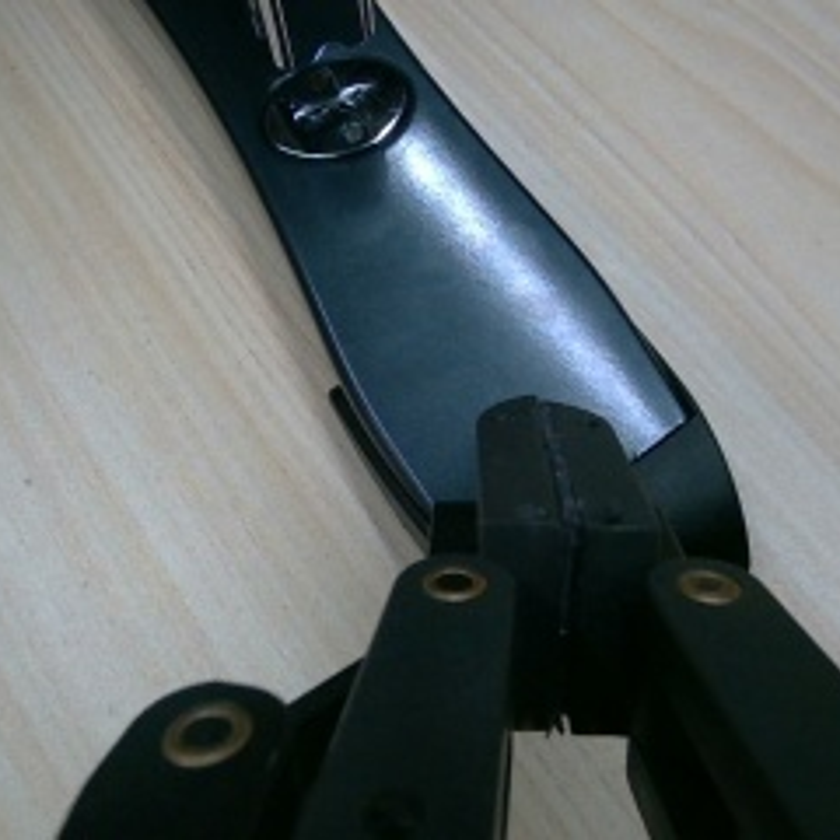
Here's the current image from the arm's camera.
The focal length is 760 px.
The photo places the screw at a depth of 139 mm.
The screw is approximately 26 mm in width.
